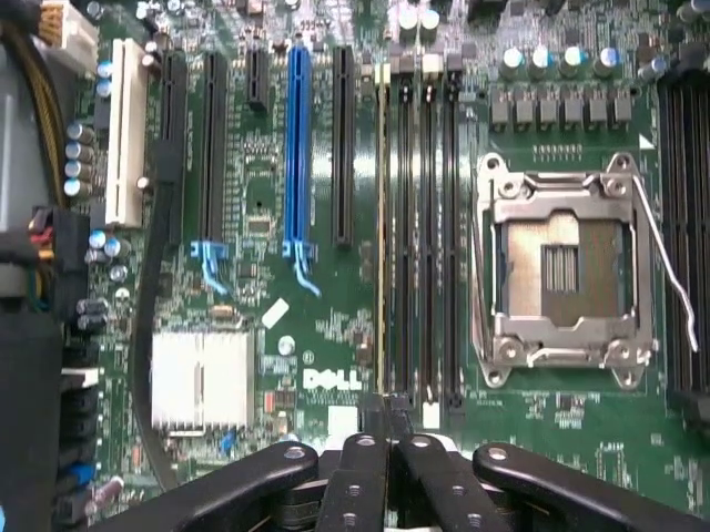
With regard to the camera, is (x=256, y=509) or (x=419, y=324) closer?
(x=256, y=509)

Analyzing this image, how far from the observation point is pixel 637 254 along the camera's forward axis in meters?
0.186

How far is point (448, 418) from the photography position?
176 mm

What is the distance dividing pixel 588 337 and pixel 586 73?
118mm

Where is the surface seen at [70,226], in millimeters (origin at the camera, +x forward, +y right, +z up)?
(197, -129, 20)

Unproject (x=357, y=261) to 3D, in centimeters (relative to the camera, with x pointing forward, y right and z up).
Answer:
(20.0, 0.2, 0.5)

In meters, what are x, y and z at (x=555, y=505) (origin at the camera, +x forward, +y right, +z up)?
(0.088, 0.041, -0.048)

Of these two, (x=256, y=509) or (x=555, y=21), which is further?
(x=555, y=21)

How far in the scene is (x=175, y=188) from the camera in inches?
8.02

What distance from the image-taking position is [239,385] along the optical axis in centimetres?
19.2

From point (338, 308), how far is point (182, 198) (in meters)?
0.091

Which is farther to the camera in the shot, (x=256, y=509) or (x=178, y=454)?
(x=178, y=454)

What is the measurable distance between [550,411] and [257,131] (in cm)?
18.4

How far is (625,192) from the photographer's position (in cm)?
18.5

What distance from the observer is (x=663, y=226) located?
0.188 meters

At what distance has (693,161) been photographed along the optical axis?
185mm

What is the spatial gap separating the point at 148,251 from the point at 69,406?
82mm

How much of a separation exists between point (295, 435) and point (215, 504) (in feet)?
0.400

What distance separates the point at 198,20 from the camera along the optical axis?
21.3 centimetres

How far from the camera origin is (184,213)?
0.682 ft
